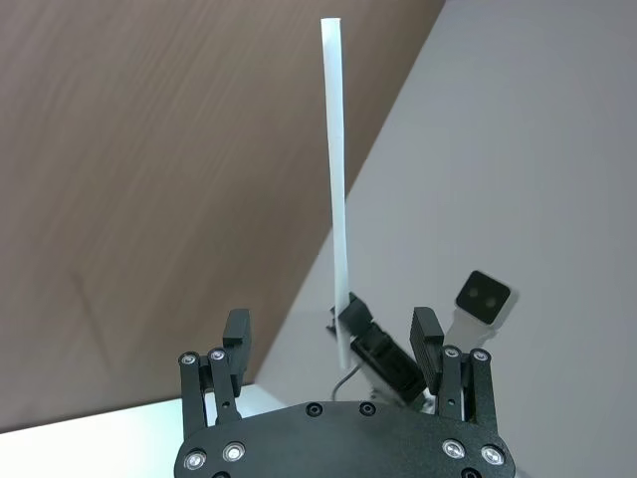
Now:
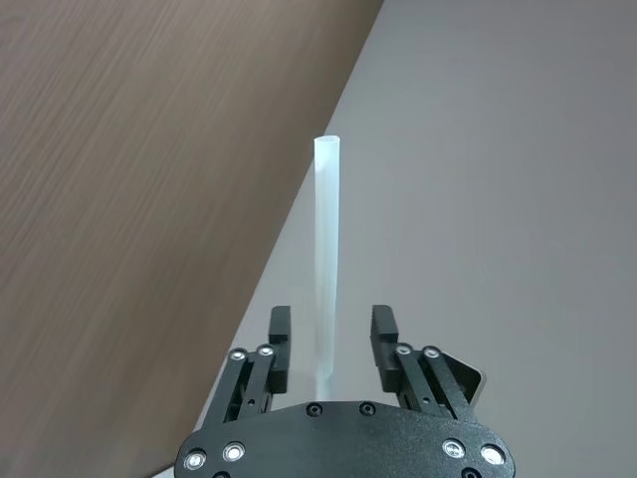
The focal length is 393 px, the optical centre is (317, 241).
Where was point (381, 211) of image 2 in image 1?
[453, 166]
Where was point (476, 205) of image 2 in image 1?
[556, 161]
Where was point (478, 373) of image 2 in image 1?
[508, 288]
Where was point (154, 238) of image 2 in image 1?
[235, 172]
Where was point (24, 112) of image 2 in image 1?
[137, 52]
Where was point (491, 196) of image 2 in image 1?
[574, 152]
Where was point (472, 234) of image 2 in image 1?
[548, 191]
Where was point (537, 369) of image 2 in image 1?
[609, 333]
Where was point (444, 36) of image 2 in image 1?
out of view
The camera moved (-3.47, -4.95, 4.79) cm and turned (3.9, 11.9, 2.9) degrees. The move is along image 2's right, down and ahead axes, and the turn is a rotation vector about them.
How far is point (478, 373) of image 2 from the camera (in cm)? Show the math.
Same point in image 1: (508, 288)
Lens distortion: small
Without the rotation = (508, 288) rotated by (-3.9, -11.9, -2.9) degrees = (419, 304)
Disparity in y = 304 − 373 = -69 px
Pixels from centre = 304 − 241 = 63 px
Depth = (focal length × move down − pixels from centre × move ahead) ÷ disparity = (393 × (-4.95) − 63 × 4.79) ÷ (-69) = (-1945.35 − 301.77) ÷ (-69) = -2247.12 ÷ (-69) = 32.6 cm
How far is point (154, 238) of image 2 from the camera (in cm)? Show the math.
Same point in image 1: (235, 172)
Lens distortion: small
Without the rotation = (235, 172) rotated by (-3.9, -11.9, -2.9) degrees = (143, 202)
Disparity in y = 202 − 238 = -36 px
Pixels from centre = 202 − 241 = -39 px
Depth = (focal length × move down − pixels from centre × move ahead) ÷ disparity = (393 × (-4.95) − (-39) × 4.79) ÷ (-36) = (-1945.35 − (-186.81)) ÷ (-36) = -1758.54 ÷ (-36) = 48.8 cm
